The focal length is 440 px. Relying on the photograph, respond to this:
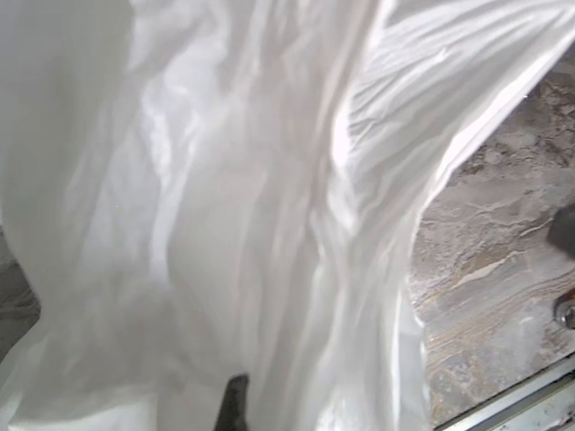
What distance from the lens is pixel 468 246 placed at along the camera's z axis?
398 millimetres

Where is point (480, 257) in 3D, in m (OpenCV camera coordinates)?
(0.166, 0.031, 0.402)

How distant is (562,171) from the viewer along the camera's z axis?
1.381ft

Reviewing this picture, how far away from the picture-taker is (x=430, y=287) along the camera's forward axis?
15.35 inches

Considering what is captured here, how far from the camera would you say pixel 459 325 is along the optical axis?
39.9 cm

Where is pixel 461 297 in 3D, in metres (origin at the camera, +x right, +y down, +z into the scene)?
(0.146, 0.062, 0.398)

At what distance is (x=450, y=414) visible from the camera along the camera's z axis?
1.315 ft

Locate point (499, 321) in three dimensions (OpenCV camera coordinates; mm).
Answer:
(182, 82, 410)

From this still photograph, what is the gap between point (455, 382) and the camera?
40.0cm

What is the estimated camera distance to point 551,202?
1.375 feet

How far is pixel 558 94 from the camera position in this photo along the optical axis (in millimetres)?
415

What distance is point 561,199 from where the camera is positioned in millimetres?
422
